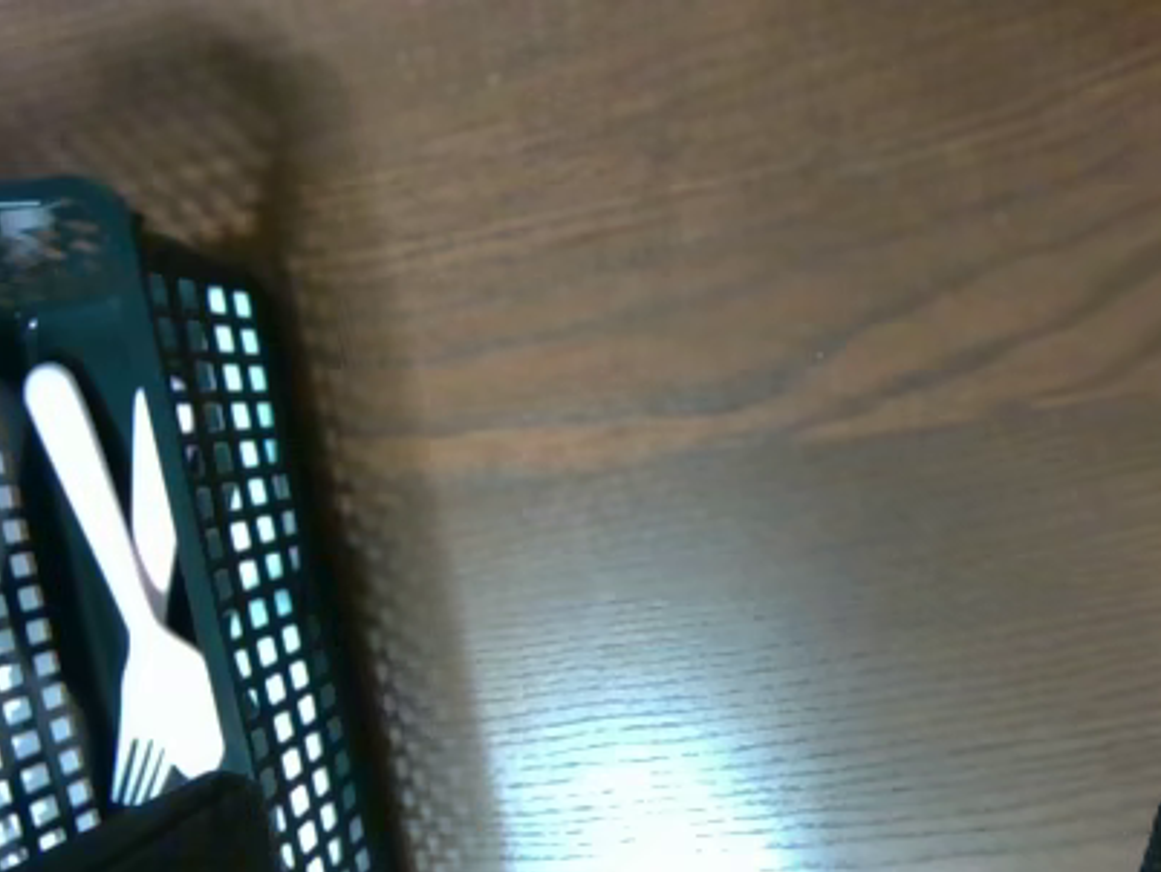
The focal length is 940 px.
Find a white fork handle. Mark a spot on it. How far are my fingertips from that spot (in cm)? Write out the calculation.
Where the fingertips would meet: pixel (697, 860), depth ≈ 9.5 cm
White fork handle: pixel (56, 402), depth ≈ 33.5 cm
Ahead = object depth - fingertip depth = 33.5 - 9.5 = 24.0 cm
Right of the fingertips ≈ -23.2 cm
Down from the fingertips ≈ -7.6 cm
Distance = √(ahead² + right² + down²) = √(24.0² + (-23.2)² + (-7.6)²) = 34.2 cm
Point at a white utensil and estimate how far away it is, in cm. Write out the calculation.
Position in the image: (166, 697)
Edge pixels: (88, 411), (169, 769)
Size in pixels = √((169 - 88)² + (769 - 411)²) = 367 px
Actual size ≈ 13.3 cm
Distance = focal length × actual size / size in pixels = 940 × 13.3 / 367 = 34.1 cm
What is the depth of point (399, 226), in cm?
32.0
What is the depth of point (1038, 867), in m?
0.319
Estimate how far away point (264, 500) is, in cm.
29.9
